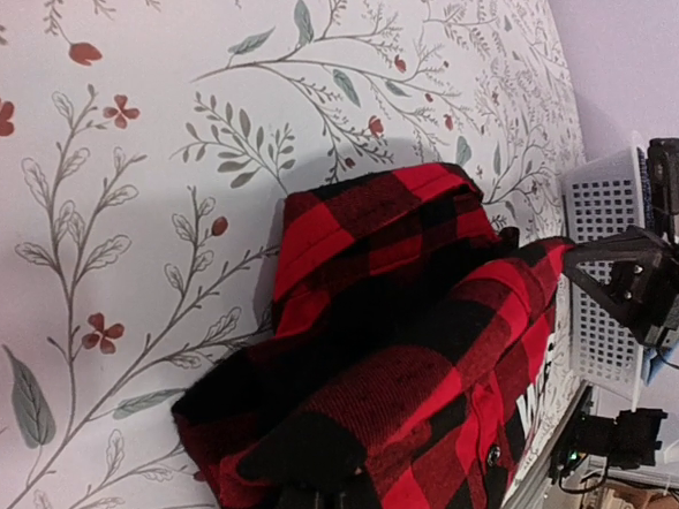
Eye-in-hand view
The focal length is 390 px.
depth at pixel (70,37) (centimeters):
9.9
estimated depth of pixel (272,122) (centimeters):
15.7
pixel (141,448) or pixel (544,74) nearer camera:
pixel (141,448)
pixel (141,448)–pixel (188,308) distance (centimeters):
5.5
